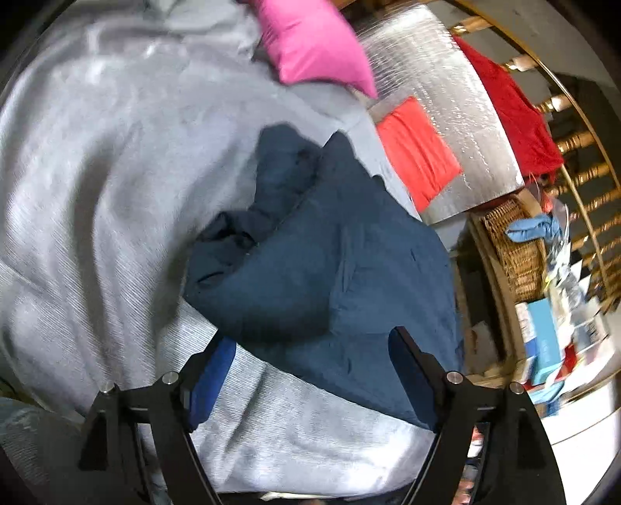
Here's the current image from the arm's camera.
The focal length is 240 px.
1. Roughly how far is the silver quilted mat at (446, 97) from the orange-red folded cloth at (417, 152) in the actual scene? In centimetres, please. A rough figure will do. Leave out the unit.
32
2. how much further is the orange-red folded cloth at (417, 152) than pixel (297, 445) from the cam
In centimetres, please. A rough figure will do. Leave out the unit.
63
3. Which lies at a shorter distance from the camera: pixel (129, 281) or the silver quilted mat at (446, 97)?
pixel (129, 281)
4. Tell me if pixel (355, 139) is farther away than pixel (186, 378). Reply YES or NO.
YES
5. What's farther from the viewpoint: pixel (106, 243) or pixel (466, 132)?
pixel (466, 132)
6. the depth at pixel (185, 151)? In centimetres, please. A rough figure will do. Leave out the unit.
17
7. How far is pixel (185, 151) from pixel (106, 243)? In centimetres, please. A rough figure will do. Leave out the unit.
10
